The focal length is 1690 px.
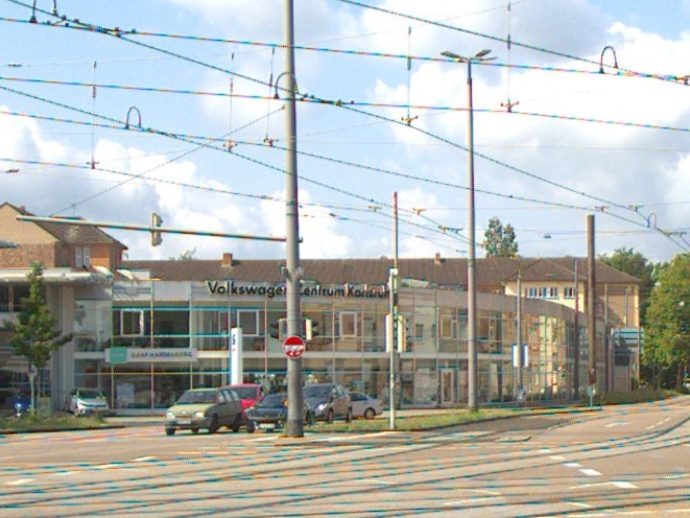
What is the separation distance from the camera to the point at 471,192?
70.0 meters

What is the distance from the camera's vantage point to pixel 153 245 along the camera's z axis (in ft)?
162

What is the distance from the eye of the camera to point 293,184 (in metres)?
48.3

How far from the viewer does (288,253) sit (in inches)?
1894

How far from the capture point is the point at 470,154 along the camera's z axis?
70.1m

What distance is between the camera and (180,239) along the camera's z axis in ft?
161

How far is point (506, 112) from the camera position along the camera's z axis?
87.7 ft

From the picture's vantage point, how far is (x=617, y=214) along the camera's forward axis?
4199cm

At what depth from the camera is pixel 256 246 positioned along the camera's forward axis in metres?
48.3
